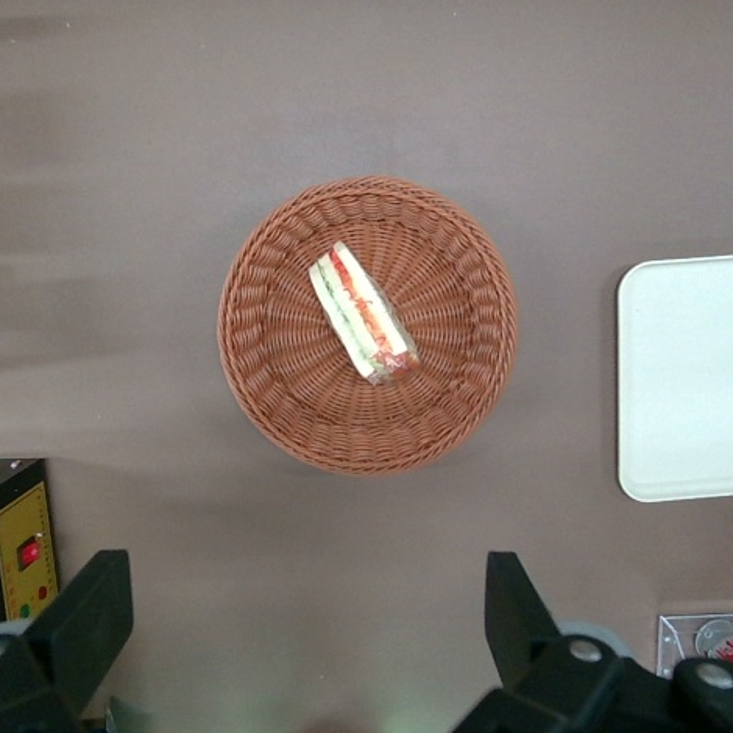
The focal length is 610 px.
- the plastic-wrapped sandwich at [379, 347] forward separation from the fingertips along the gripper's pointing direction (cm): 37.1
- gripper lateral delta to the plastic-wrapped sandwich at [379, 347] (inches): right 1.3
